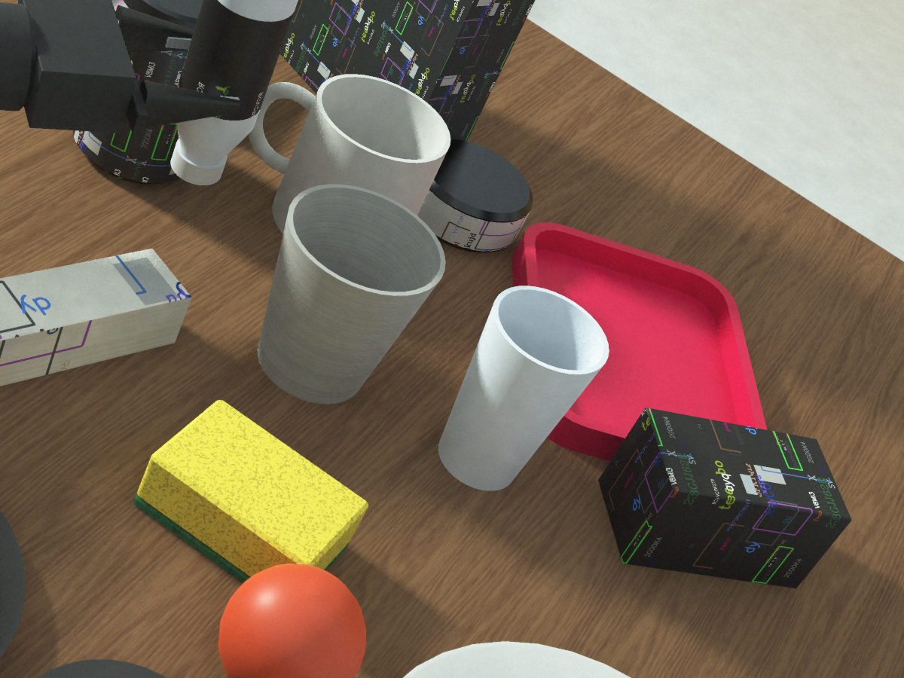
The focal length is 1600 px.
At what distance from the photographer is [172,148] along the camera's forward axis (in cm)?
96.5

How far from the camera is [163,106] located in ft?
2.731

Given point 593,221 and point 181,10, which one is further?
point 593,221

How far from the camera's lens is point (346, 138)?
3.096 feet

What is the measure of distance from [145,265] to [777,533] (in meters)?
0.381

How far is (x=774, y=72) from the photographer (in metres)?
3.437

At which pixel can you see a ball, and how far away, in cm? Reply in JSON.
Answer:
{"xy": [292, 626], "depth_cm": 69.4}

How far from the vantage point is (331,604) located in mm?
705

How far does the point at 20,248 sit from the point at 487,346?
272mm

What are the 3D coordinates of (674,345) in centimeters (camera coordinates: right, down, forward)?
(14.9, 0.4, 107.2)

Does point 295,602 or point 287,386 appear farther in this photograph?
point 287,386

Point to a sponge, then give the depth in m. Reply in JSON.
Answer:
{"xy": [247, 496], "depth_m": 0.774}

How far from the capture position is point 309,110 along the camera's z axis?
0.982m

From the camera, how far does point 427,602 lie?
2.690 feet

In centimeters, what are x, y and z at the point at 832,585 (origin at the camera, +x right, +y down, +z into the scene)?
(22.7, 14.7, 95.5)

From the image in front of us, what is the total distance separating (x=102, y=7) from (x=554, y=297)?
287mm

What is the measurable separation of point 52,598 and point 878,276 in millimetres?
758

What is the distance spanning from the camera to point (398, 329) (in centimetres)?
87.0

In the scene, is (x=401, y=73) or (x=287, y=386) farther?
(x=401, y=73)
